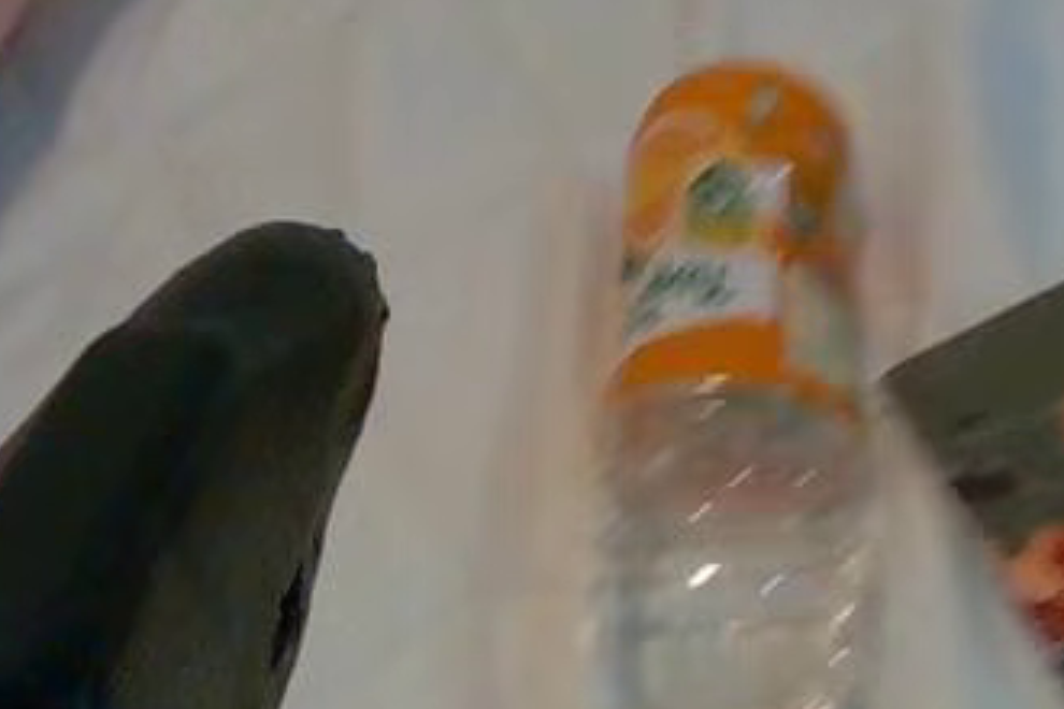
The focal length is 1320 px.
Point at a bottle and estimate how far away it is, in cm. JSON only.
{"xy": [733, 436], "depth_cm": 28.6}
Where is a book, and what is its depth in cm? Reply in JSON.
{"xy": [1055, 410], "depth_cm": 30.0}
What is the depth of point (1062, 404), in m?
0.30
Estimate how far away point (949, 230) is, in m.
0.35
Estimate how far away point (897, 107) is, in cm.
39.2
